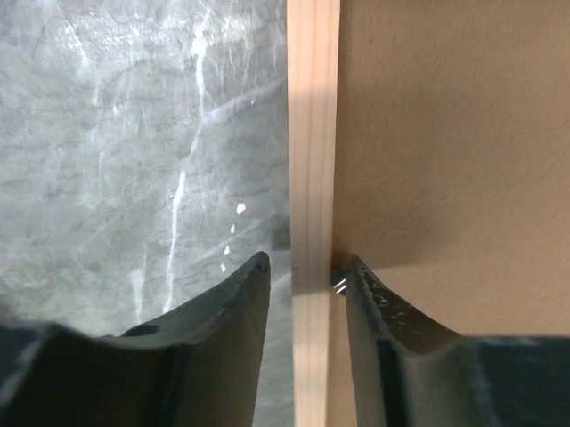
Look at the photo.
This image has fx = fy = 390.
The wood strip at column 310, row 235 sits 1 cm from the gripper's fingertips.
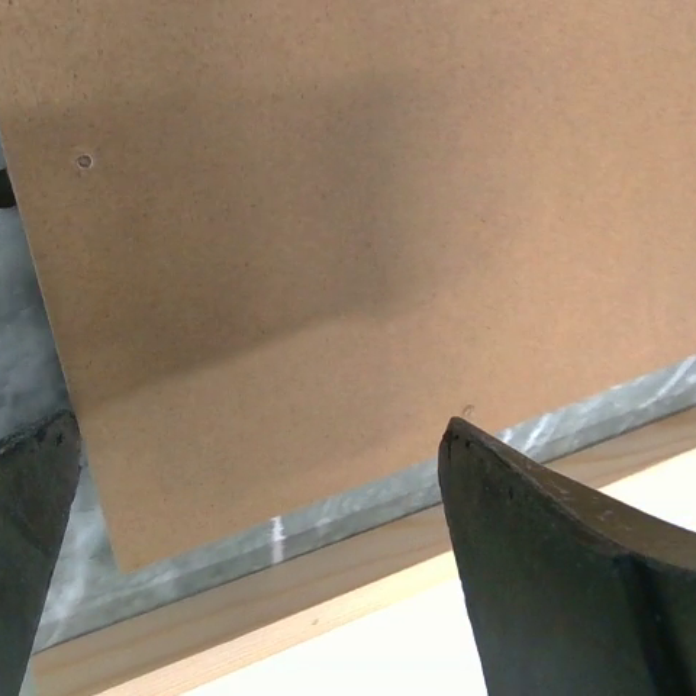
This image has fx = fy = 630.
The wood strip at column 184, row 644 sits 8 cm from the gripper's fingertips.
